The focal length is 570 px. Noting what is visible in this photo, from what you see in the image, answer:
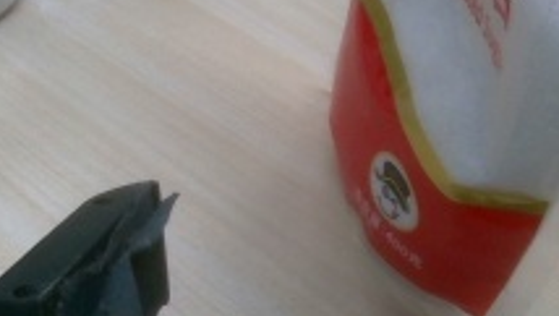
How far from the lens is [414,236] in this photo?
151 mm

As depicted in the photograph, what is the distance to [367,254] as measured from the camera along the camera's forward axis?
18.3cm

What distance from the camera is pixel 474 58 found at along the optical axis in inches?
4.77

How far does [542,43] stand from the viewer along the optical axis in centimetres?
10.0

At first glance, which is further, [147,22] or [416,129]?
[147,22]

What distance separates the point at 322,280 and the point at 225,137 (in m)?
0.07

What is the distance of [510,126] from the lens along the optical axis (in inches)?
4.40

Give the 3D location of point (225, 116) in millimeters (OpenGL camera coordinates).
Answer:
(-19, 16, -217)

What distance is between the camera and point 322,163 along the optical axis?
0.21 meters

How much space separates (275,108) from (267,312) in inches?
3.40

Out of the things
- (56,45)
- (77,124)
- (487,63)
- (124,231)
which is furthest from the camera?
(56,45)

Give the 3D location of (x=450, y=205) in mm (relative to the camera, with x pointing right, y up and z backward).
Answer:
(41, -11, -131)

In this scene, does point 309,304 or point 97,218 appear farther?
point 309,304

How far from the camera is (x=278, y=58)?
244 millimetres

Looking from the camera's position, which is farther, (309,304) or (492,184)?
(309,304)

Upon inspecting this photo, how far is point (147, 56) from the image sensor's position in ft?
0.77

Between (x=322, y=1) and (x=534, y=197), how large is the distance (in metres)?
0.19

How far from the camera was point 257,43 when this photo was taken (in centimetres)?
24.9

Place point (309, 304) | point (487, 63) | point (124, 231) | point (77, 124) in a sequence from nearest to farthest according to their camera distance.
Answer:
point (124, 231) → point (487, 63) → point (309, 304) → point (77, 124)

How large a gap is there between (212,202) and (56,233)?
0.11 m

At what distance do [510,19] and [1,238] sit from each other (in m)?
0.15

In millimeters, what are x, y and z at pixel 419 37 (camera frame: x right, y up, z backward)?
(34, 29, -135)
